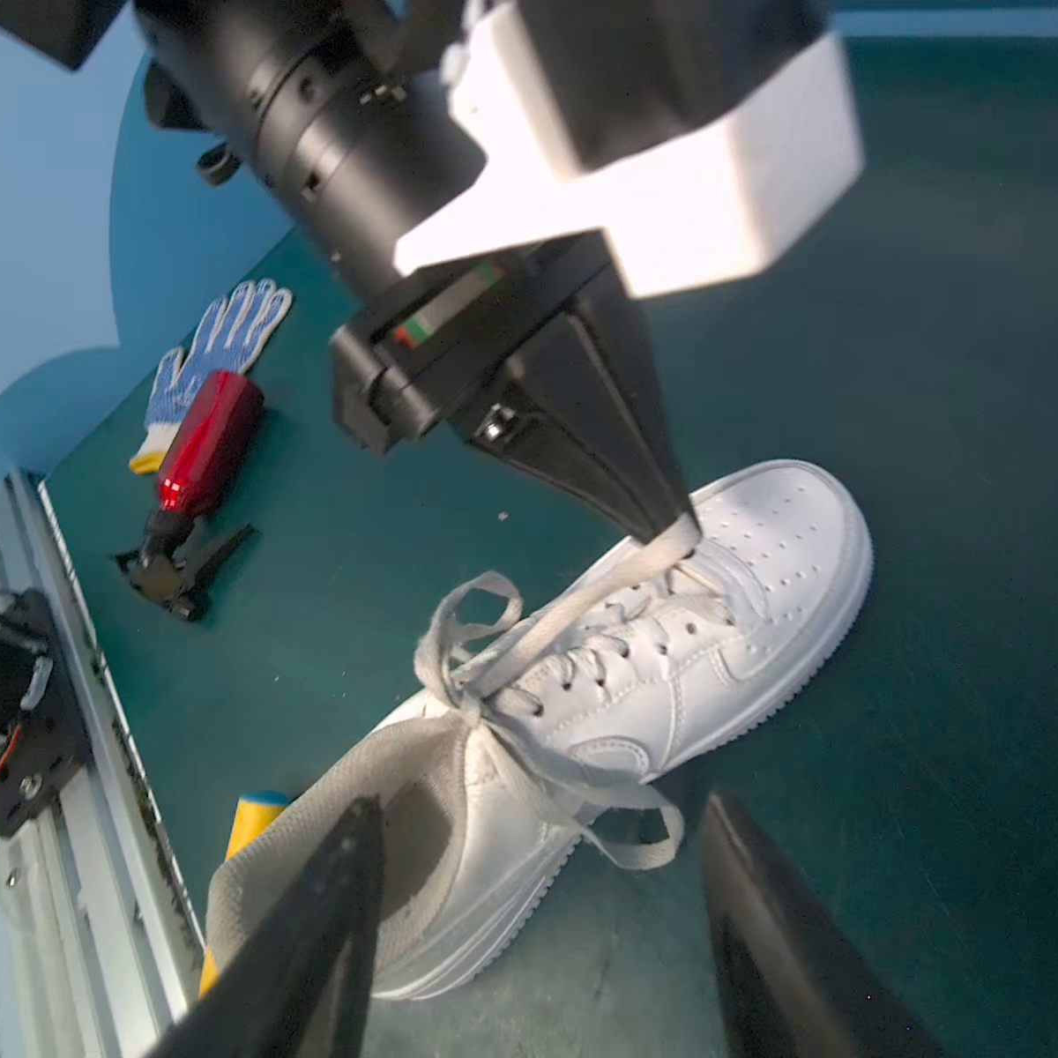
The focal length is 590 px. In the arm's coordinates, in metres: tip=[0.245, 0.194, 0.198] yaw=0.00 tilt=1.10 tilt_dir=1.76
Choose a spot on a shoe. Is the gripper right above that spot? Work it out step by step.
Shoe: at (681, 641)
Going straight down, the gripper lands at: (692, 878)
Gap right in the image ≈ 0.016 m
Gap up in the image ≈ 0.069 m
Image right, in the arm's axes = (cos(yaw), sin(yaw)) = (cos(0.00), sin(0.00)) = (1.000, 0.000)
Image up, in the arm's axes = (-sin(yaw), cos(yaw)) = (0.000, 1.000)
Move = gap right · image right + gap up · image up = 0.016 · (1.000, 0.000) + 0.069 · (0.000, 1.000) = (0.016, 0.069) m
Goal = tip + move = (0.245, 0.194) + (0.016, 0.069) = (0.261, 0.263) m
Distance to move = √(0.016² + 0.069²) = 0.071 m
Lined up (within 0.02 m)? 0.071 ≥ 0.02, so no
